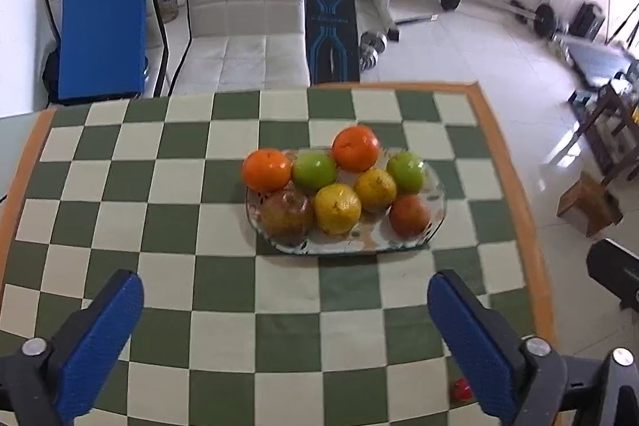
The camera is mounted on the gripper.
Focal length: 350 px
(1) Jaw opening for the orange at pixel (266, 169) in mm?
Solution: 62mm
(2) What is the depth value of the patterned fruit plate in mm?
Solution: 449mm
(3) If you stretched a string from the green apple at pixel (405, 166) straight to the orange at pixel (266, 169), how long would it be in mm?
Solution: 188mm
